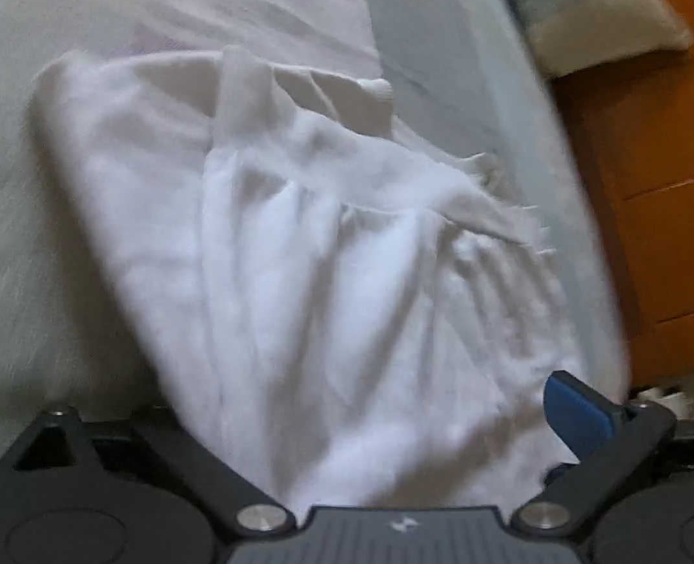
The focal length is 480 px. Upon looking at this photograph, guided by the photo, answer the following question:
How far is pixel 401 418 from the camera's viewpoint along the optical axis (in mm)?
180

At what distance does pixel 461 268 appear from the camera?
10.41 inches

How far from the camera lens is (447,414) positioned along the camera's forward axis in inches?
8.24

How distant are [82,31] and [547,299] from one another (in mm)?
395

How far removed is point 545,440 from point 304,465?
0.26 meters

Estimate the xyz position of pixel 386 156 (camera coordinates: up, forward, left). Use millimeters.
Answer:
(63, 236, -19)

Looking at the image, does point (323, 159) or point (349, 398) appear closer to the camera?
point (349, 398)

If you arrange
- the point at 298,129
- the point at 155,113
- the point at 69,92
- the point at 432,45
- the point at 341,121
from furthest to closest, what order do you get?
the point at 432,45 → the point at 341,121 → the point at 298,129 → the point at 155,113 → the point at 69,92

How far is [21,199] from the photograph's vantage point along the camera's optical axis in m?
0.10

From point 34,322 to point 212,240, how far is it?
2.12 inches

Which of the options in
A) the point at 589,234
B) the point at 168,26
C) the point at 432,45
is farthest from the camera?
the point at 589,234

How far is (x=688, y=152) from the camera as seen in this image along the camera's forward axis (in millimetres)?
784

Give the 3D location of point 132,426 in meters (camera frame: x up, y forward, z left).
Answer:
(-0.030, 0.090, 0.045)

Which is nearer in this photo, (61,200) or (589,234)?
(61,200)

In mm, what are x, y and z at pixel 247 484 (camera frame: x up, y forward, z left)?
(-34, 75, 17)

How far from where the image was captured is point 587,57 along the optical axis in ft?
2.58

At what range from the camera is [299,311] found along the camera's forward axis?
0.462 ft

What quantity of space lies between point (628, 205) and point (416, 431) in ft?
2.86

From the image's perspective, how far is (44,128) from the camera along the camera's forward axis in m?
0.10

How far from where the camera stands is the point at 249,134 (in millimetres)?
149

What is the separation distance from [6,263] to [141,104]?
0.06 m

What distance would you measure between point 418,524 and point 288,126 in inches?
5.93

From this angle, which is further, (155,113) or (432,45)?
(432,45)
